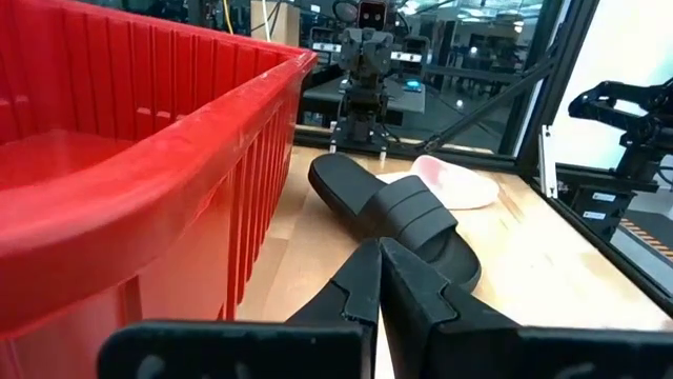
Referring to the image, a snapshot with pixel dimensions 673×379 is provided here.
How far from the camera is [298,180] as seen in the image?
0.585 m

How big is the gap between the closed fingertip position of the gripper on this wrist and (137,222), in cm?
6.6

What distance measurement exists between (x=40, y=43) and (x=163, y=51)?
0.576 ft

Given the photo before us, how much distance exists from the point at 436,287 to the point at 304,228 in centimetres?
38.2

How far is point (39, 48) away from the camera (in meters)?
0.508

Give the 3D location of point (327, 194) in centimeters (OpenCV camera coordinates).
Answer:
(-1.6, 0.2, 44.6)

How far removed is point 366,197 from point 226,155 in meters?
0.318

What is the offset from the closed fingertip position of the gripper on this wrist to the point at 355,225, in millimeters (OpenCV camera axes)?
(10, 21, 303)

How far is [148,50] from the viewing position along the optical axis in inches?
20.66

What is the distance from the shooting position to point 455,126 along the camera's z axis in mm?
710

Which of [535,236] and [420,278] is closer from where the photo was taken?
[420,278]

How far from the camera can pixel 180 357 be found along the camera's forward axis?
36 mm

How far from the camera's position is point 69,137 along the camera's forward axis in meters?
0.550

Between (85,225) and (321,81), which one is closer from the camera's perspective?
(85,225)

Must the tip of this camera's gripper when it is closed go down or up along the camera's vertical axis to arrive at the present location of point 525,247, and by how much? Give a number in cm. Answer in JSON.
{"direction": "down", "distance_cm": 5.6}

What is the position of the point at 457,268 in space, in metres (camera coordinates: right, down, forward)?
(0.131, 0.084, 0.377)

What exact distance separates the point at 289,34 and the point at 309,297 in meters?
1.189

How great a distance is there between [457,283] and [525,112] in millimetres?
570

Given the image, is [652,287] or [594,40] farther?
[594,40]

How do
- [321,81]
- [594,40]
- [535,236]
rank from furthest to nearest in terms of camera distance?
[321,81] → [594,40] → [535,236]

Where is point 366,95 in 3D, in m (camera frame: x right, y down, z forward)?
(0.054, -0.196, 0.685)

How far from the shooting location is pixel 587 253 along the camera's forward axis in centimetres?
46.9

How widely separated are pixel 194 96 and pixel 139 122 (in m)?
0.110

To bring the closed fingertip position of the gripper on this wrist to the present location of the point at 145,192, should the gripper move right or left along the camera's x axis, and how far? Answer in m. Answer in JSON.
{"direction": "left", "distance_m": 0.055}

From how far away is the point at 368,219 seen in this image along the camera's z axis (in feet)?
1.286

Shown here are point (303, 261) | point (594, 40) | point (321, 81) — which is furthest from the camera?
point (321, 81)

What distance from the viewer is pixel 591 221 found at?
30.04 inches
